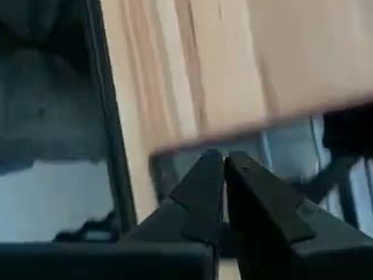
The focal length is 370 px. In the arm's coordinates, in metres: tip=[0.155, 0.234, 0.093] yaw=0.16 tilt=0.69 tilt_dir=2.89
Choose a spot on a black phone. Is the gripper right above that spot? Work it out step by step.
Black phone: at (349, 170)
Going straight down, the gripper lands at: (339, 126)
Error right in the picture ≈ 0.007 m
Error up in the picture ≈ -0.022 m
Picture right, in the arm's axes = (cos(yaw), sin(yaw)) = (cos(0.16), sin(0.16)) = (0.987, 0.159)
Picture up, in the arm's axes = (-sin(yaw), cos(yaw)) = (-0.159, 0.987)
Move = error right × picture right + error up × picture up = 0.007 × (0.987, 0.159) + (-0.022) × (-0.159, 0.987) = (0.010, -0.021) m
New position = tip + move = (0.155, 0.234) + (0.010, -0.021) = (0.165, 0.213) m
Length of the move = √(0.010² + (-0.021)²) = 0.023 m
Lined up (within 0.02 m)? 0.023 ≥ 0.02, so no
